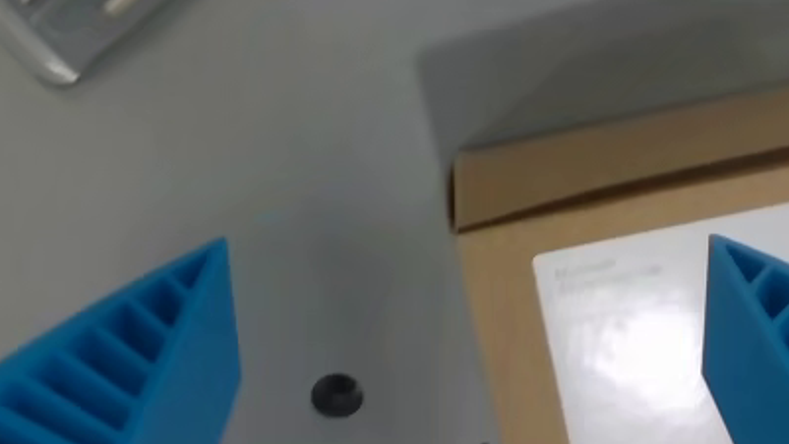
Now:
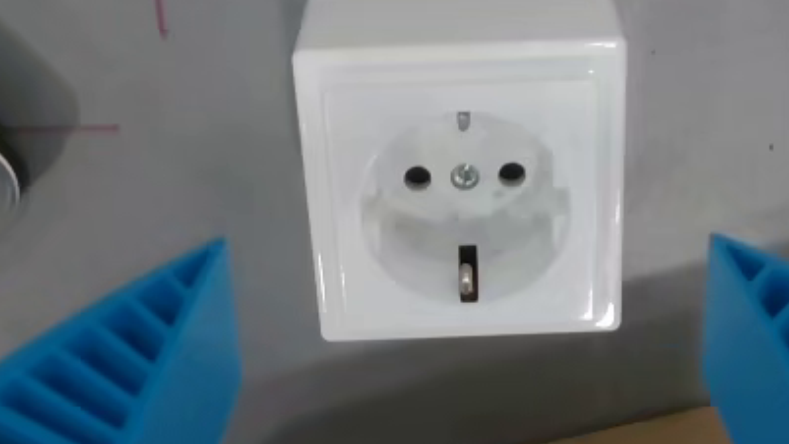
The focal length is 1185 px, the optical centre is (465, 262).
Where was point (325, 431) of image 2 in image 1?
[597, 64]
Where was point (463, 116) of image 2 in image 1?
out of view
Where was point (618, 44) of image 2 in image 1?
out of view
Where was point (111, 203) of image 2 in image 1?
out of view
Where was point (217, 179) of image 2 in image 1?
out of view
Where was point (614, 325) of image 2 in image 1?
out of view
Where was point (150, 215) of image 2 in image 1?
out of view
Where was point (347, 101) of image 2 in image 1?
out of view
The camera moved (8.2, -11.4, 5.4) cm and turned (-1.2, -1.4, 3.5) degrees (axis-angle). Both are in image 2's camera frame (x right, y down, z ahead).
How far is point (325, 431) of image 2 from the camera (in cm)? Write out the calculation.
Match in image 1: (597, 64)
Lens distortion: small
Corrected for the turn = (597, 64) rotated by (1.2, 1.4, -3.5) degrees = (614, 29)
Disparity in y = 29 - 431 = -402 px
Pixels from centre = 29 - 262 = -233 px
Depth = (focal length * move down - pixels from centre * move ahead) / disparity = (1185 * (-11.4) - (-233) * 5.4) / (-402) = (-13509 - (-1258.2)) / (-402) = -12250.8 / (-402) = 30.5 cm
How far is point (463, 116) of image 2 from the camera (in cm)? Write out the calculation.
Match in image 1: out of view, so can't triangulate
Depth by eye: about 22.1 cm
